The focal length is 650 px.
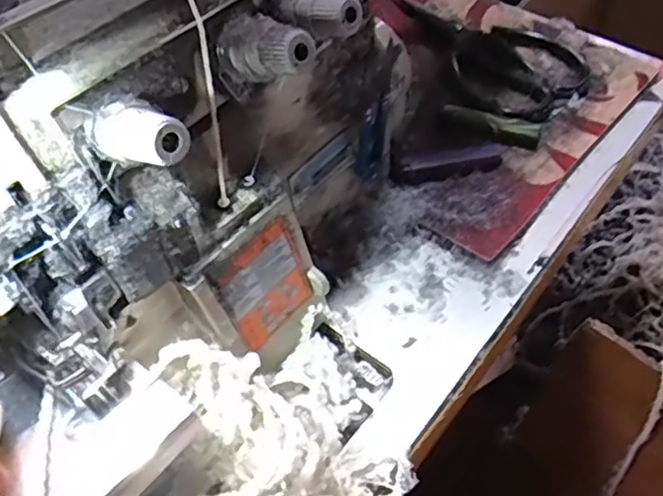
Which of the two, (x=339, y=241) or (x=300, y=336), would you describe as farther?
(x=339, y=241)

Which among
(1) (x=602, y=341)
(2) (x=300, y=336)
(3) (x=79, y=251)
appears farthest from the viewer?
(1) (x=602, y=341)

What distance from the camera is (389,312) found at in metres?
0.407

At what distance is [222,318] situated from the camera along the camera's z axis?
32.3cm

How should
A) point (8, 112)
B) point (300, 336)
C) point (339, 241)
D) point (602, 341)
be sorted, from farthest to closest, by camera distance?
point (602, 341)
point (339, 241)
point (300, 336)
point (8, 112)

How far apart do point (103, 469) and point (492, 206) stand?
11.57 inches

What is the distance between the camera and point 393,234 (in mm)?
437

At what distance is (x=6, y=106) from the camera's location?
234mm

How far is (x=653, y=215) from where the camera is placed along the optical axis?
2.351 feet

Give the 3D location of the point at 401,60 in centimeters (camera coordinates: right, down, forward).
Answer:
(4.7, -12.6, 42.4)

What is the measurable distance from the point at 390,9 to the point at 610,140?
0.781 feet

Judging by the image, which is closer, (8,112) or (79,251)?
(8,112)

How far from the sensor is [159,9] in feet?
0.865

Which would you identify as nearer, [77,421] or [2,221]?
[2,221]

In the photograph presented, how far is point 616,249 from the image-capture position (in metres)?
0.745

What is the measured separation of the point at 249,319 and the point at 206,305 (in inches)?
1.52

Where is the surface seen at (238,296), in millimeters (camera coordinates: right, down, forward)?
(-46, 24, 332)

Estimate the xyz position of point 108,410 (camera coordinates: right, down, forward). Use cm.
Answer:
(-9.1, 6.7, 27.7)

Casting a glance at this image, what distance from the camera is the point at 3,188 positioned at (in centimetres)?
23.4

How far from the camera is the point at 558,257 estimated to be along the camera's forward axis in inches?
16.93

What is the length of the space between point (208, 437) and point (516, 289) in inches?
8.27

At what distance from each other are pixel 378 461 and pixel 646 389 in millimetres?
245
